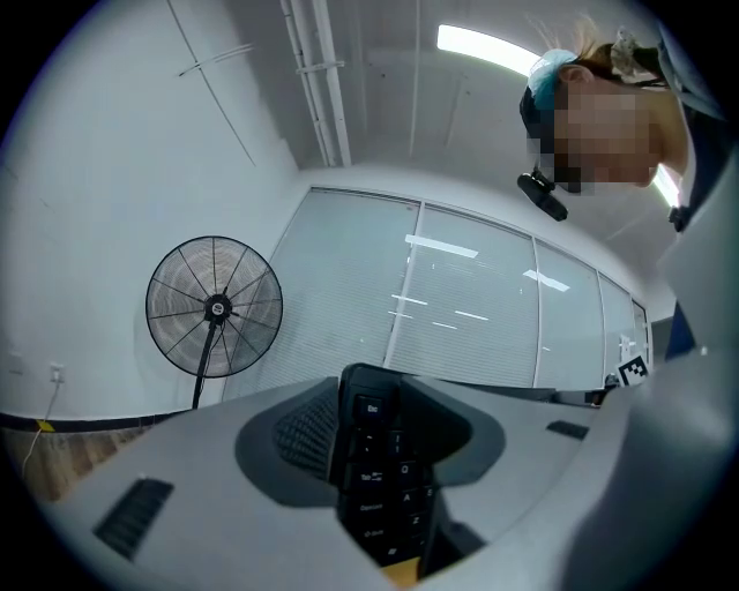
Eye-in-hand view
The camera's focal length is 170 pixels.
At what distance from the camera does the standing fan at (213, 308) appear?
I'd estimate 29.1 inches.

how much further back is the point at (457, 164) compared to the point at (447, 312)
16.0 inches farther.

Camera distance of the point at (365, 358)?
It's roughly 38.9 inches from the lens.

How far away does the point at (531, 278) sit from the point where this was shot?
Its depth is about 40.2 inches.

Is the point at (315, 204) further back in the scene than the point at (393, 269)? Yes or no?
yes

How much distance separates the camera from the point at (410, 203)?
Depth: 51.5 inches.

